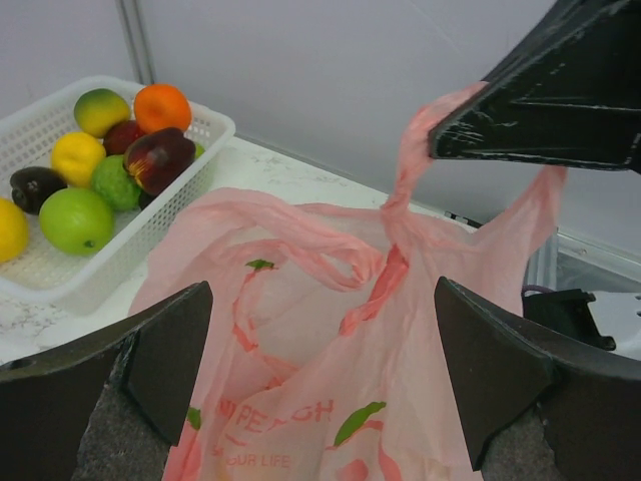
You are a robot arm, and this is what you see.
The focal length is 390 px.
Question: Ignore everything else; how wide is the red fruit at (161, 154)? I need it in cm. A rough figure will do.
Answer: The width across the red fruit at (161, 154) works out to 8 cm.

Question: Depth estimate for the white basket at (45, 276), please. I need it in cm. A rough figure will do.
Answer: The white basket at (45, 276) lies at roughly 48 cm from the camera.

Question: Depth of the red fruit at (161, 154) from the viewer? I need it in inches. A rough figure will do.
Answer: The estimated depth of the red fruit at (161, 154) from the camera is 18 in.

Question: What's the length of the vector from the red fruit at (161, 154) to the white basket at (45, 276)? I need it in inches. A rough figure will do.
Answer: Going straight from the red fruit at (161, 154) to the white basket at (45, 276) covers 8 in.

